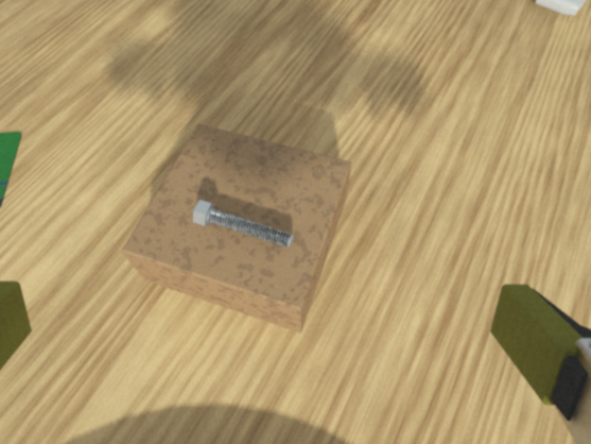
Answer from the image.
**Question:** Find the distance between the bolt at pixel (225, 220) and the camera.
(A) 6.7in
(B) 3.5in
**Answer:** (A)

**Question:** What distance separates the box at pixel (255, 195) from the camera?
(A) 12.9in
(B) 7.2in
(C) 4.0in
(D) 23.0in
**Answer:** (B)

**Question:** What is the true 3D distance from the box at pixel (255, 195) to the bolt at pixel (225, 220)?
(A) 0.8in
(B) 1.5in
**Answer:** (A)

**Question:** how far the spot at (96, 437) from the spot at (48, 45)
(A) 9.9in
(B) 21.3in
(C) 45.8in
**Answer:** (A)

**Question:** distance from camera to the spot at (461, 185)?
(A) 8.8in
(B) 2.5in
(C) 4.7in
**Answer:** (A)

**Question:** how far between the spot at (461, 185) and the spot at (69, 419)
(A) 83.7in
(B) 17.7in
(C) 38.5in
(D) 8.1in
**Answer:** (D)

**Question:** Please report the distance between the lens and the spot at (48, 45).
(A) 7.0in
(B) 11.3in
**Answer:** (B)

